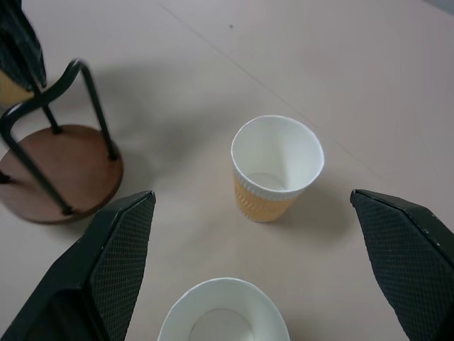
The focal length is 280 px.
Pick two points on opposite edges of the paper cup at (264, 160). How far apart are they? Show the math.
Real size ≈ 6.9 cm
Edges: (237, 134), (300, 193)
Size in the image = sqrt((300 - 237)^2 + (193 - 134)^2) = 86 px
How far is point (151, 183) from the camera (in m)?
0.290
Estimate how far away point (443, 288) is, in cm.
6.1
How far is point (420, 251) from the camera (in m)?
0.067
